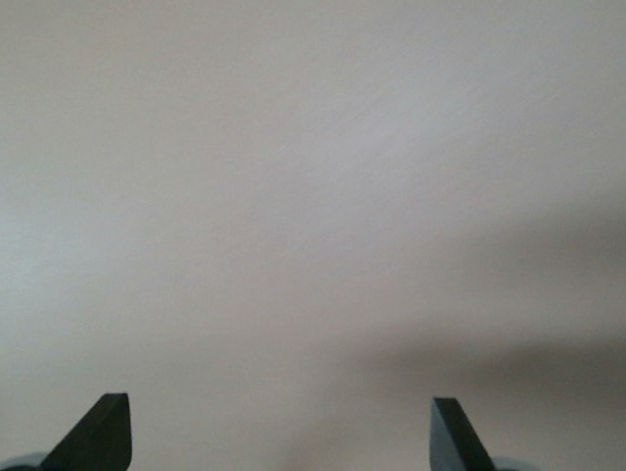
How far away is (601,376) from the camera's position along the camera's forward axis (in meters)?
0.219

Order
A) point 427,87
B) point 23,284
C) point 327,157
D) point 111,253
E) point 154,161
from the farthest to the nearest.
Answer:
point 23,284
point 111,253
point 154,161
point 327,157
point 427,87

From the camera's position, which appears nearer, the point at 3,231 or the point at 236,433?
the point at 236,433

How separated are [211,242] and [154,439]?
13.2 cm

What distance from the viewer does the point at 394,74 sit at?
23.3cm

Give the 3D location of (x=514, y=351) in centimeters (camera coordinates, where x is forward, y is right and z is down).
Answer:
(23.1, 9.1, 5.3)

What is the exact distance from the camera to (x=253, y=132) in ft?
0.863

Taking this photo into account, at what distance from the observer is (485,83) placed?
0.721 ft

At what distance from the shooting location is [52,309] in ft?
1.085

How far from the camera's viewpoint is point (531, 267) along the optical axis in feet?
0.733

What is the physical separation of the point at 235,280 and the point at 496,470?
0.188m

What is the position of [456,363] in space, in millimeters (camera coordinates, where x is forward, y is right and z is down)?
(241, 68, 60)

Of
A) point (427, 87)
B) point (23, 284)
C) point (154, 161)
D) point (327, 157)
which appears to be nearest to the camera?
point (427, 87)

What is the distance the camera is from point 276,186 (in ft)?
0.860

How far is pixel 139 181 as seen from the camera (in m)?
0.292

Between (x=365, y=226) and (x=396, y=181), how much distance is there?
0.086 ft

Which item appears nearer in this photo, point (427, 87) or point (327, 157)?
point (427, 87)

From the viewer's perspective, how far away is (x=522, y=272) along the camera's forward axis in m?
0.225

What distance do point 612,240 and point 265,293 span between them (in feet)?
0.541

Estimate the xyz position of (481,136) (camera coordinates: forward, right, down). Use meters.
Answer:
(0.223, 0.075, -0.044)

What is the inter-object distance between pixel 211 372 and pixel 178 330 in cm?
3.1

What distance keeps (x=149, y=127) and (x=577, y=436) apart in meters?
0.264

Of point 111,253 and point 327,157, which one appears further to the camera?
point 111,253
